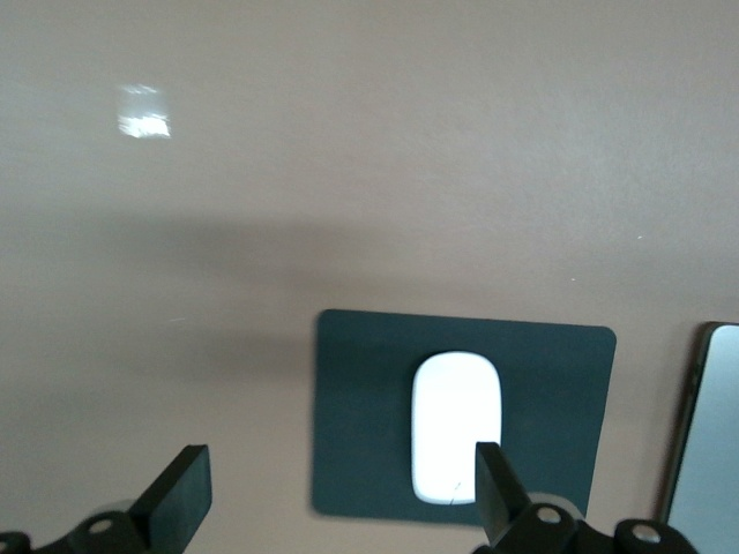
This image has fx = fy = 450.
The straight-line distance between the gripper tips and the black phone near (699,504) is 12 inches.
